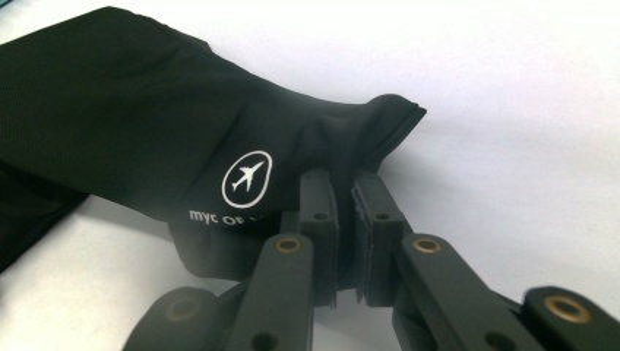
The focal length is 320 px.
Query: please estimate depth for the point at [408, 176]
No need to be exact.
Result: Depth: 5 in.
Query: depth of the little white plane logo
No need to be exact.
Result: It's about 5 in away.
